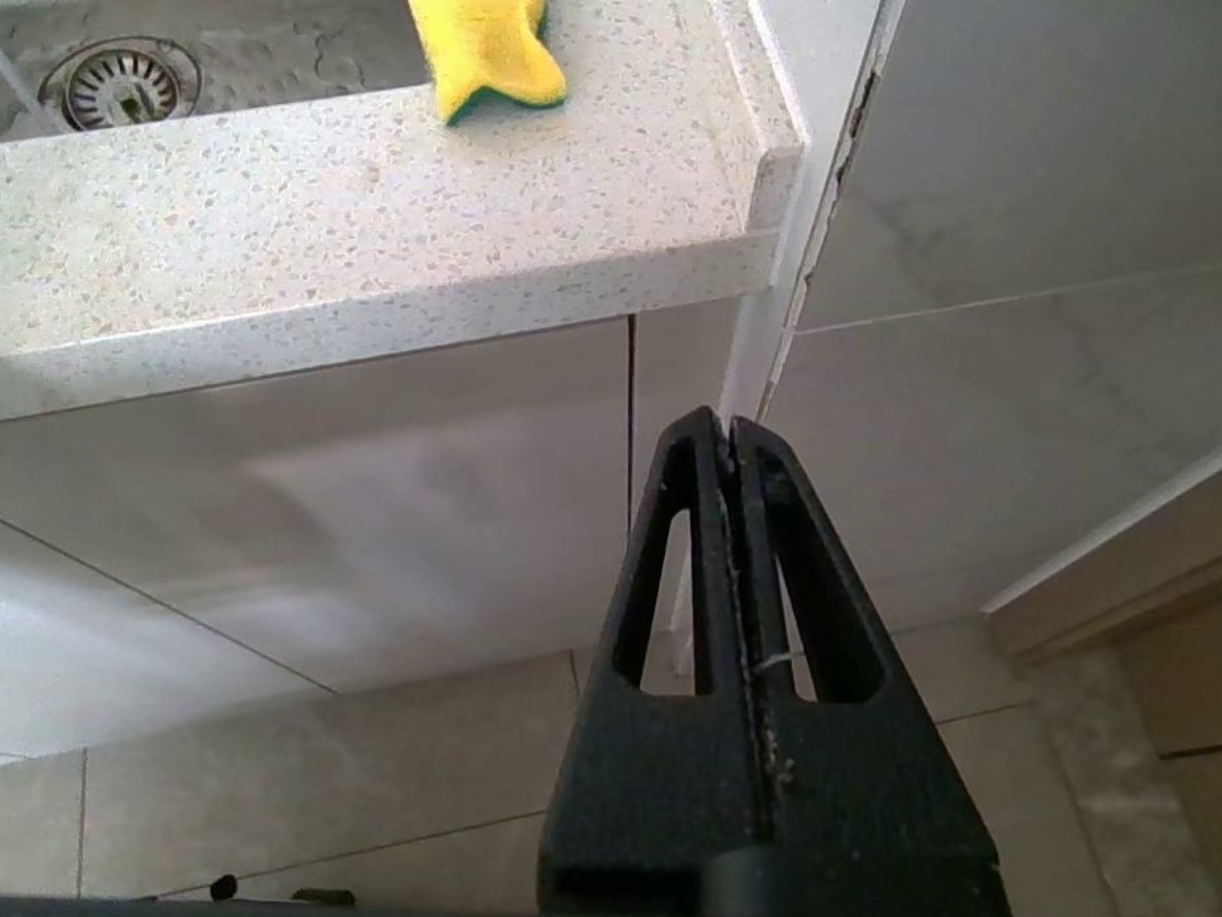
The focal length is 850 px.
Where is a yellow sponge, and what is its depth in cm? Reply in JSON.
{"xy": [484, 50], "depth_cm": 30.9}
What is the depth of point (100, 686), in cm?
83.1
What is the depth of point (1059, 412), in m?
0.54
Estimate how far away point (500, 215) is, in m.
0.30
